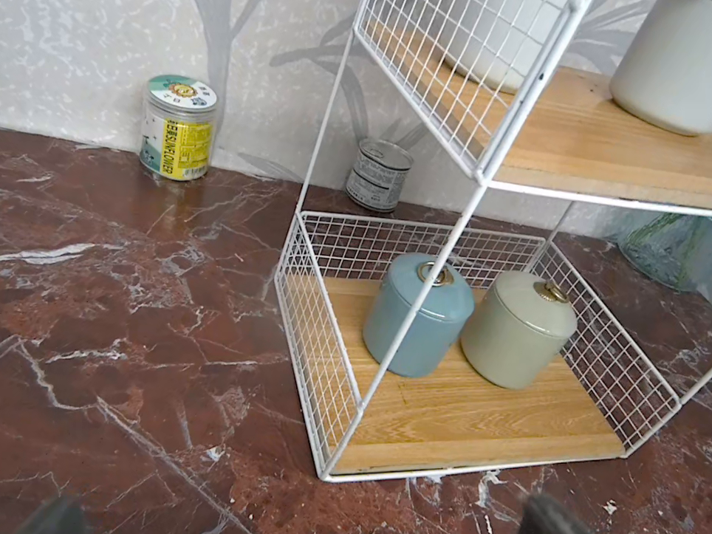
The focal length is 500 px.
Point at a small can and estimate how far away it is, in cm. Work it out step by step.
Position in the image: (178, 117)
Edges: (141, 124), (213, 131)
Size in the image = sqrt((213 - 141)**2 + (131 - 124)**2) = 72 px
Physical size ~ 7.9 cm
Depth = focal length * physical size / size in the image = 500 * 7.9 / 72 = 54.9 cm
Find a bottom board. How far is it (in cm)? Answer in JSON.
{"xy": [444, 419], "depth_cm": 41.6}
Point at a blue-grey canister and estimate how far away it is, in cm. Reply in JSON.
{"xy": [448, 305], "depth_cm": 39.7}
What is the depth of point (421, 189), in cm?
73.5
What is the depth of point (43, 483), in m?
0.305
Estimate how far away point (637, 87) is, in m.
0.342
